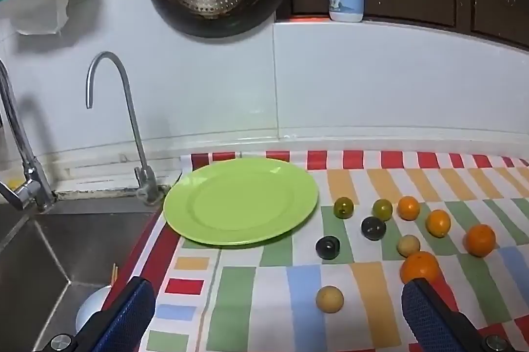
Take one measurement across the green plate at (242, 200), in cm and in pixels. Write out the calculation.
True span: about 21.4 cm
Opposite edges: (164, 207), (317, 196)
Span in the image = sqrt((317 - 164)^2 + (207 - 196)^2) = 153 px
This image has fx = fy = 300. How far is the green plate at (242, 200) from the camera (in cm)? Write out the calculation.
Depth = focal length * true span / span in the image = 300 * 21.4 / 153 = 42.0 cm
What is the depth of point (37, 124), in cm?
48.9
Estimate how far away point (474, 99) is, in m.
0.475
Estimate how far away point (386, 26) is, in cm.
41.7
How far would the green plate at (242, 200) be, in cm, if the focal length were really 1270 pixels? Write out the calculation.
Depth = focal length * true span / span in the image = 1270 * 21.4 / 153 = 177.6 cm
